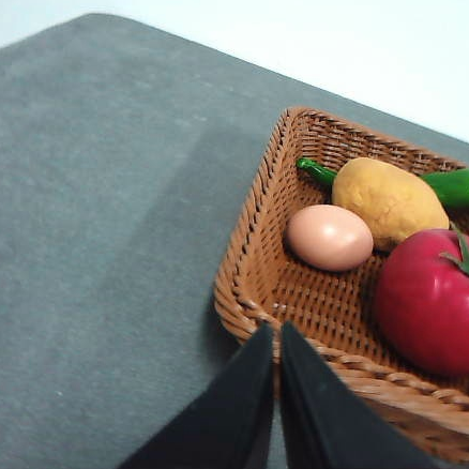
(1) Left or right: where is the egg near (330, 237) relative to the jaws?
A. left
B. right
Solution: B
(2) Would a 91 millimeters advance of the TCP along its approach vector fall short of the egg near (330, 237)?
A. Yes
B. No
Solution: A
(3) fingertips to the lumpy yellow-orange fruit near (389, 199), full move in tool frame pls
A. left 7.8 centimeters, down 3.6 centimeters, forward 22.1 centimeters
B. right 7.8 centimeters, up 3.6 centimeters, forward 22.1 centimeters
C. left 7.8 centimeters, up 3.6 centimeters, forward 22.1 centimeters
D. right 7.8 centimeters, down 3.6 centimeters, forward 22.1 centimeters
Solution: D
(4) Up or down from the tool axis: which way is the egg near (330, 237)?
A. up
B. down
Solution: B
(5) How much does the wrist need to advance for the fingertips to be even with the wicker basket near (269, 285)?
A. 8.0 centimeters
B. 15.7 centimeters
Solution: B
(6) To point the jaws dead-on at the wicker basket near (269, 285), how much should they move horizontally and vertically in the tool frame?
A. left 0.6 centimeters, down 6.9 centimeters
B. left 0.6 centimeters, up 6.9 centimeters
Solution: A
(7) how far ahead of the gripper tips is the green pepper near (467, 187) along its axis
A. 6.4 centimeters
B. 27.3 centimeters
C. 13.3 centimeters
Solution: B
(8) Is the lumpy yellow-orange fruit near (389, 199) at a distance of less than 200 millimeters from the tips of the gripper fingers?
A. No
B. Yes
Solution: A
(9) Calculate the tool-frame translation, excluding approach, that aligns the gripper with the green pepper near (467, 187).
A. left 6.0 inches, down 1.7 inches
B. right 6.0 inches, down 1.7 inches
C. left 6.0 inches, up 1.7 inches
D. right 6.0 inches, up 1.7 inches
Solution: B
